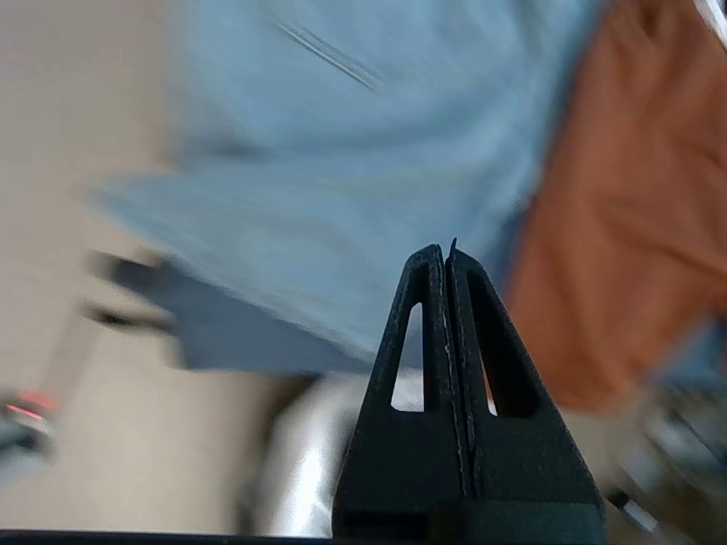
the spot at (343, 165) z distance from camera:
13.9 in
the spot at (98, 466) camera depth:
26.9 in
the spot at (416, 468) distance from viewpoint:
2.9 in
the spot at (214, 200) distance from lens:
13.5 in
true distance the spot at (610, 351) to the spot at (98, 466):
26.0 in
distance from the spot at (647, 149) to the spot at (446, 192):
7.8 in
